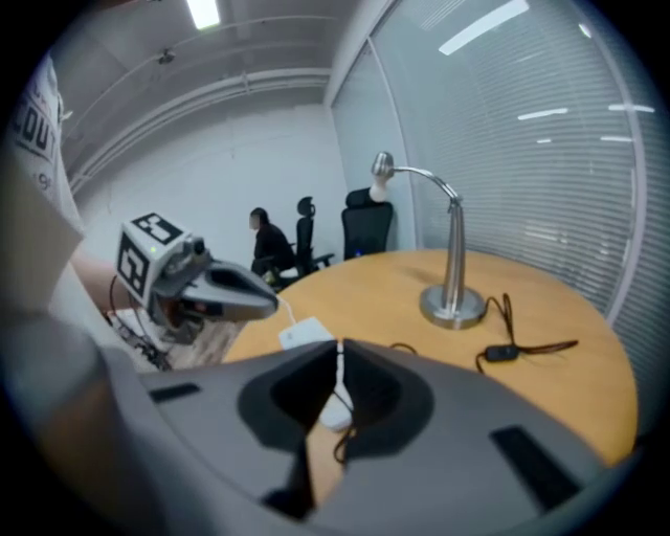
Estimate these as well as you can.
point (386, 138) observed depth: 1.0 metres
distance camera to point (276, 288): 1.6 metres
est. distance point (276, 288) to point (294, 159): 1.6 metres
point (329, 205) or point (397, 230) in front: point (397, 230)
